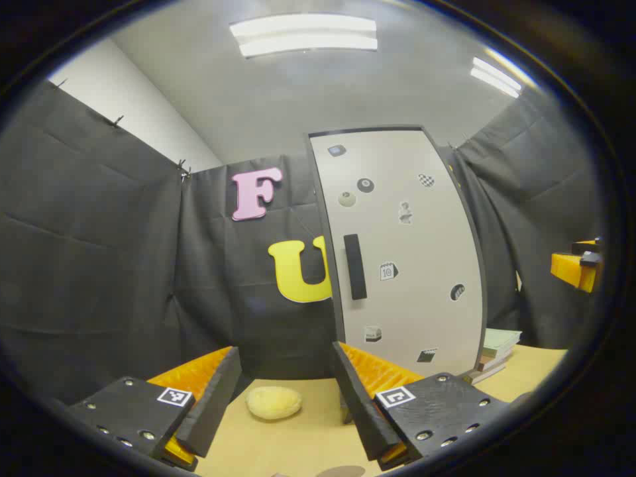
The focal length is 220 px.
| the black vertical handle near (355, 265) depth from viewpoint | 38.2 cm |
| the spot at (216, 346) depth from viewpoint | 86.4 cm |
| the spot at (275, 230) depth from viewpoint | 105.9 cm |
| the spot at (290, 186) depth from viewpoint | 114.6 cm |
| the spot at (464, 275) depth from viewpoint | 39.4 cm |
